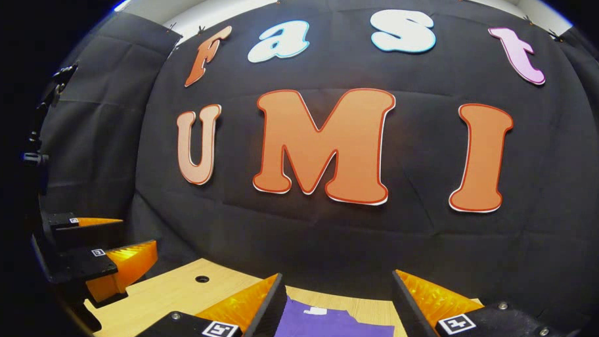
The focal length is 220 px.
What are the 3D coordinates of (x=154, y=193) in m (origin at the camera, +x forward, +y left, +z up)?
(0.812, 0.684, -0.107)

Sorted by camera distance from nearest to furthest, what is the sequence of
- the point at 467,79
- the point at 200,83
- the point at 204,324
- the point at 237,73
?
the point at 204,324 < the point at 467,79 < the point at 237,73 < the point at 200,83

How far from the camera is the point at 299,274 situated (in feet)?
1.923

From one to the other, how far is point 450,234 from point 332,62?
1.866 feet

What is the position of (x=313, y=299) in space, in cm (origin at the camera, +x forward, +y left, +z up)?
(54.7, -3.0, -46.3)

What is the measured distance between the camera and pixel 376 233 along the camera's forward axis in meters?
0.466

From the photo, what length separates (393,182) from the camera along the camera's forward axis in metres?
0.434

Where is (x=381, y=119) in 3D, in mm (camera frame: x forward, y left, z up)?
(426, -174, 124)

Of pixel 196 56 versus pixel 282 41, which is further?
pixel 196 56

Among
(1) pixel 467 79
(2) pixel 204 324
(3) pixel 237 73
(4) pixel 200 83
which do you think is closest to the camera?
(2) pixel 204 324

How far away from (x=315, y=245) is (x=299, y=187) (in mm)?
188

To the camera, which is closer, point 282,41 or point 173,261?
point 282,41

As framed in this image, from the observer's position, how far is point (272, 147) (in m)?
0.529

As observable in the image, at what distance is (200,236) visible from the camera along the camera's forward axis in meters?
0.729

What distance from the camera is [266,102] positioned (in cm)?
52.8

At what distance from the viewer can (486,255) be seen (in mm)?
353

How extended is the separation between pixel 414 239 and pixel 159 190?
996 millimetres

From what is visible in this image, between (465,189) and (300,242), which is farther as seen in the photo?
(300,242)

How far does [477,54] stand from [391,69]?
0.844 ft

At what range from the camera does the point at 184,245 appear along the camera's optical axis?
0.789 metres

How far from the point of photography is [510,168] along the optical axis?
0.314 metres

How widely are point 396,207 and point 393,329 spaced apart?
0.375 m

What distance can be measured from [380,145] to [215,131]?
0.486 m
